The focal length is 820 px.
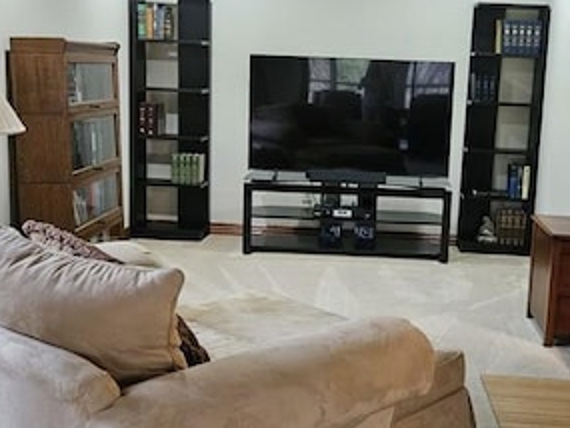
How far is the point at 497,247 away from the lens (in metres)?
6.09

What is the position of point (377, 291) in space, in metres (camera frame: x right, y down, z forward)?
(0.57, 0.48, 5.06)

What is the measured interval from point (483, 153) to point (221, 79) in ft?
6.85

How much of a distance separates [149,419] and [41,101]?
9.29 ft

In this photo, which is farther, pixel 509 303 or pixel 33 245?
pixel 509 303

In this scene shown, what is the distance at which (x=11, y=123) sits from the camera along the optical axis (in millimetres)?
3123

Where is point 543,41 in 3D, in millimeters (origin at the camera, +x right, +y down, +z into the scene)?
(1884, -1263, 5806)

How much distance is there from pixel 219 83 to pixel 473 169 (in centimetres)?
207

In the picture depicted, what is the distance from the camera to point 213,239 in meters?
6.33

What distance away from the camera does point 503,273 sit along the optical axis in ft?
18.1

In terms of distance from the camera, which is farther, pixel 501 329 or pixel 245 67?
pixel 245 67

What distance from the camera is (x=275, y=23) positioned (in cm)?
626

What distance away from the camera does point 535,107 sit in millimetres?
5911

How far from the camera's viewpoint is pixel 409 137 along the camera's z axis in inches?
231

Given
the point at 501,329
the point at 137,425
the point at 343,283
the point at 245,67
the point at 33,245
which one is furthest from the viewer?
the point at 245,67

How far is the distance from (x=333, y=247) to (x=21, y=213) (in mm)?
2344

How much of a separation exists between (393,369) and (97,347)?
2.55 ft

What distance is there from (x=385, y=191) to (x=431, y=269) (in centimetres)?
64

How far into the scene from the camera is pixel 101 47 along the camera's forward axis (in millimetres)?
4784

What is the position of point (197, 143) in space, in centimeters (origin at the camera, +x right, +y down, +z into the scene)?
(-67, -55, 637)

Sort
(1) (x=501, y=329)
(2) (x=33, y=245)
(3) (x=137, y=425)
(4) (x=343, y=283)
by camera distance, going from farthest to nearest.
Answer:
(4) (x=343, y=283) > (1) (x=501, y=329) > (2) (x=33, y=245) > (3) (x=137, y=425)

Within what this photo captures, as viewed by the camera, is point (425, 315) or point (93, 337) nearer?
point (93, 337)

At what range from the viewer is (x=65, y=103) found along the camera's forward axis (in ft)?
13.8
